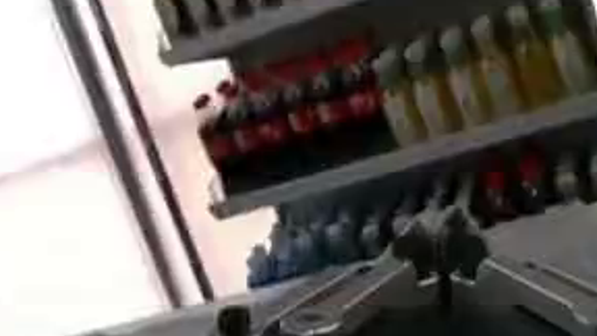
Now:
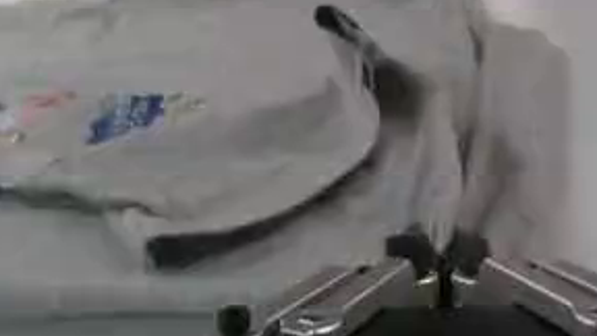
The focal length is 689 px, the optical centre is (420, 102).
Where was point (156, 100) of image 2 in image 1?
out of view
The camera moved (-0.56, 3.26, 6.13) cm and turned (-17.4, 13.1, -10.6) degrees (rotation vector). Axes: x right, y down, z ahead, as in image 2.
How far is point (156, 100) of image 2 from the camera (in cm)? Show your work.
Same point in image 1: out of view, so can't triangulate
Depth ≈ 35.6 cm
